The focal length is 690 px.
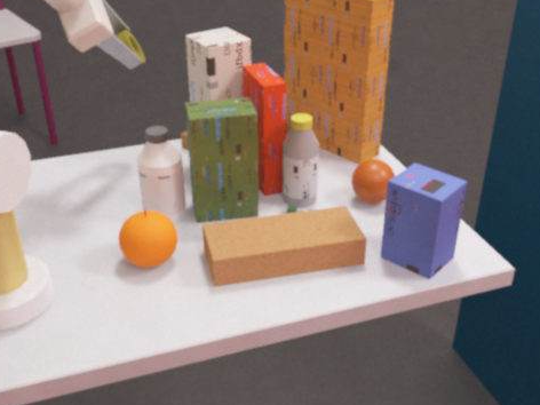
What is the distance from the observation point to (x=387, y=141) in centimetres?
287.9

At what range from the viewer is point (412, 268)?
898 mm

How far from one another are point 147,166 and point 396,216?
1.133 feet

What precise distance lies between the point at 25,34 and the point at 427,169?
2122mm

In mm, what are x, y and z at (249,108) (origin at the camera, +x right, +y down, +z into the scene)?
(-27, -129, 951)

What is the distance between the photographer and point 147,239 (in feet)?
2.859

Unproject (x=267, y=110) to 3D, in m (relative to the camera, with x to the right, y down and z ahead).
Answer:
(-0.004, -0.132, 0.998)

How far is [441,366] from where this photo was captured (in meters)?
1.757

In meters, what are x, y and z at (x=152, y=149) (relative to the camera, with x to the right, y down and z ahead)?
(-0.161, -0.073, 0.955)

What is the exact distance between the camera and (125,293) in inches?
34.12

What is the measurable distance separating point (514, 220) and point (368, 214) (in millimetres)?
585

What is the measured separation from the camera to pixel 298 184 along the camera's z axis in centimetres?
102.1

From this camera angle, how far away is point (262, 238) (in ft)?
2.938

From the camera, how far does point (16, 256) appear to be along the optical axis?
80.6 cm

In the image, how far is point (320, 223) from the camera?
92.5cm

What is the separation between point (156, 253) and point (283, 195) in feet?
0.833
